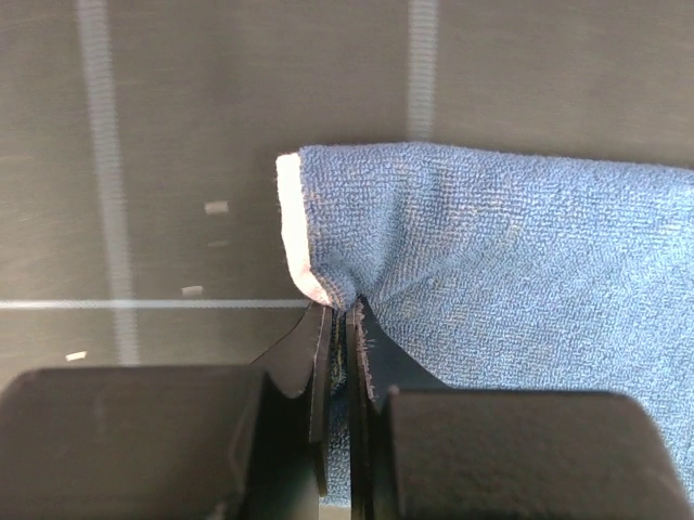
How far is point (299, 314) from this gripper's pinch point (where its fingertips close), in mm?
15

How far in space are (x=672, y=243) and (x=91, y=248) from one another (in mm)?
189

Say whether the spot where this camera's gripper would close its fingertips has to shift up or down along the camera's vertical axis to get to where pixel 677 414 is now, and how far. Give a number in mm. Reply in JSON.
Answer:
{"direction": "down", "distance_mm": 38}

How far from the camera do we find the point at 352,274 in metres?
0.122

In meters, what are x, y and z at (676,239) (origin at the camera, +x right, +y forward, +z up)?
(0.103, 0.132, 0.006)

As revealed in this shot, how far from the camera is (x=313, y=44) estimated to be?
0.133m

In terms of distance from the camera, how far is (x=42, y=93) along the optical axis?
0.132 metres

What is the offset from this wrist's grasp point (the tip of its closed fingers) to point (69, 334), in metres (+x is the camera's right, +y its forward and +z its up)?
(-0.096, 0.000, -0.009)

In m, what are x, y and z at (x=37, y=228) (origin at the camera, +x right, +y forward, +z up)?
(-0.104, 0.141, 0.011)

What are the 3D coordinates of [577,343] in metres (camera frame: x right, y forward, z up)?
(0.075, 0.139, -0.028)

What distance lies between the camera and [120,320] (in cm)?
14.9

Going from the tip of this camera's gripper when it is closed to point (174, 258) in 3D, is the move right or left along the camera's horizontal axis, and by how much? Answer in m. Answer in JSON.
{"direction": "left", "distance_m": 0.057}

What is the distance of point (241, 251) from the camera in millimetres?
146

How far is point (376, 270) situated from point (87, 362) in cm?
11.2

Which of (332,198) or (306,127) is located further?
(306,127)

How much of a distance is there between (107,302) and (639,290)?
17.9cm

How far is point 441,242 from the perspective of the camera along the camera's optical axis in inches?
4.87

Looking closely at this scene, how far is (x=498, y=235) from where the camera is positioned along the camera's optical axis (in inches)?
4.90

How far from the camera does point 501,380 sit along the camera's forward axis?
0.141m

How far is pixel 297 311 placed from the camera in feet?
0.496

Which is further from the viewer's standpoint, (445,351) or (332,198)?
(445,351)

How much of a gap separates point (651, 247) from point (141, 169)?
16.5 cm

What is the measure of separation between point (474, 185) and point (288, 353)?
7.1 centimetres

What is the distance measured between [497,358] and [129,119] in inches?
5.58
